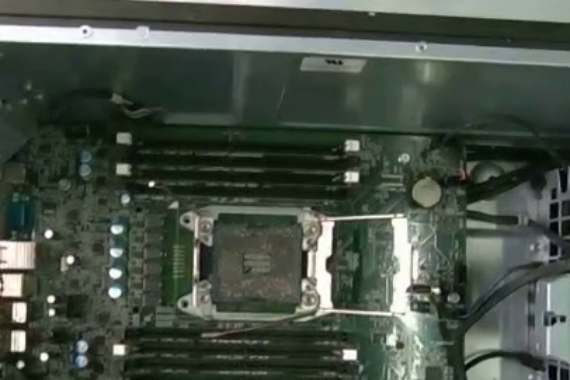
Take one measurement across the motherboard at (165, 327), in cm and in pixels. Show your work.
True size ≈ 28.5 cm
Edges: (0, 332), (437, 319)
Size in the image = sqrt((437 - 0)^2 + (332 - 319)^2) = 437 px
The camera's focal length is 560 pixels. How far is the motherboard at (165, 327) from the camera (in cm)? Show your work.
Distance from the camera = focal length * true size / size in the image = 560 * 28.5 / 437 = 36.5 cm
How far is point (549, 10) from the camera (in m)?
0.414
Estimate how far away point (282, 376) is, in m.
0.369
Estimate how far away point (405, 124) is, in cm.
35.7
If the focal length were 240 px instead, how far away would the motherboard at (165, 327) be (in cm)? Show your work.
Distance from the camera = focal length * true size / size in the image = 240 * 28.5 / 437 = 15.7 cm
